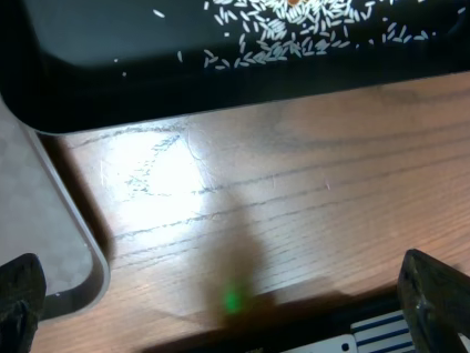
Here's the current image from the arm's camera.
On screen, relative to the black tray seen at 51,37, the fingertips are lower.
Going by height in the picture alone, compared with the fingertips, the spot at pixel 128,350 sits lower.
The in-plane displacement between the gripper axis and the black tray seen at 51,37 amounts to 9 cm left and 5 cm up.
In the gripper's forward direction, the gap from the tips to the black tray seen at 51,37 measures 14 cm.
